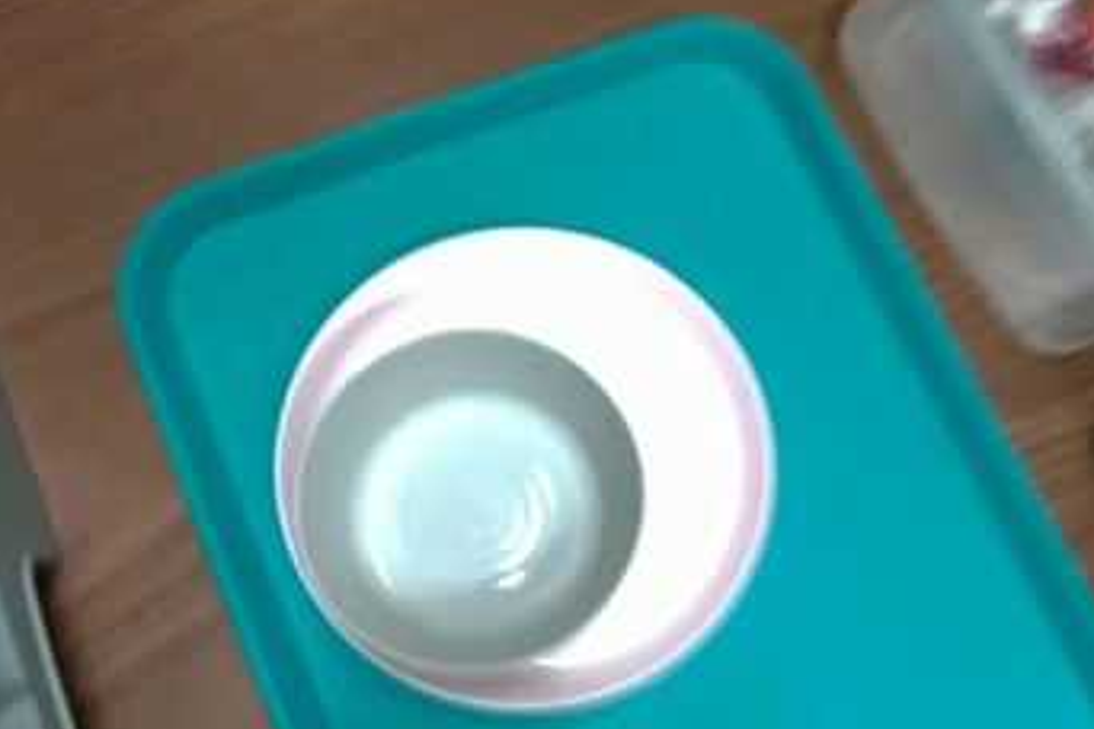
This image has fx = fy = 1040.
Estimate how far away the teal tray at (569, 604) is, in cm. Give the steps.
Physical size ≈ 30.4 cm
Edge pixels: (273, 721), (999, 435)
Apparent size = √((999 − 273)² + (721 − 435)²) = 780 px
Depth = focal length × physical size ÷ apparent size = 1040 × 30.4 ÷ 780 = 40.5 cm
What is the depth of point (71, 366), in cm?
40.1
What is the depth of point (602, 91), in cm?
46.0
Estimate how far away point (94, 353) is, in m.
0.403
